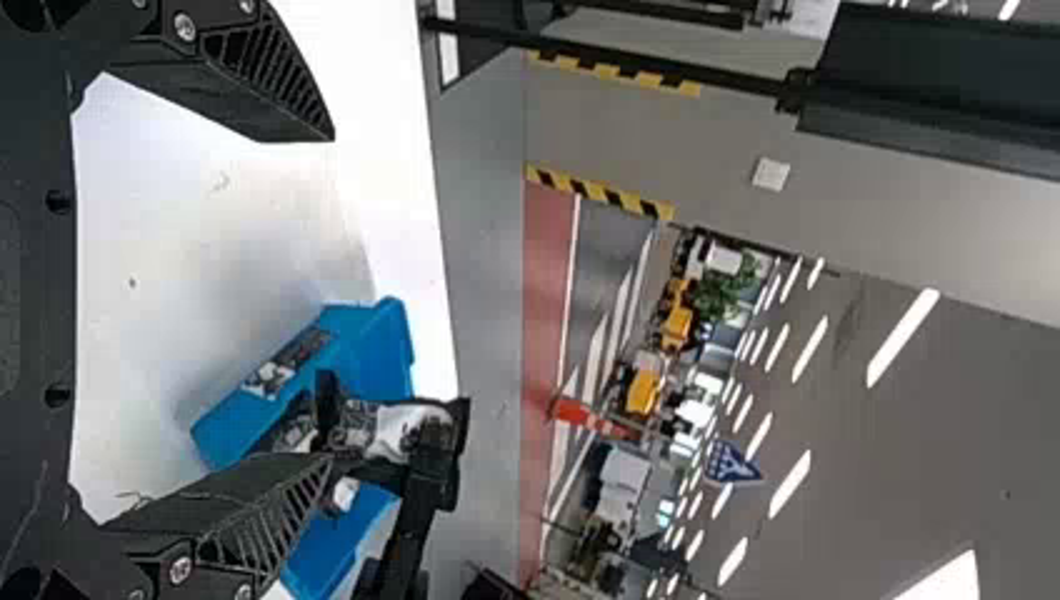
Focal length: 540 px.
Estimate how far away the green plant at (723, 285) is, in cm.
1065.2
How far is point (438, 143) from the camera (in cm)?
204.6
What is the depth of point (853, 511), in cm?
417.2
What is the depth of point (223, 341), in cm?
45.9
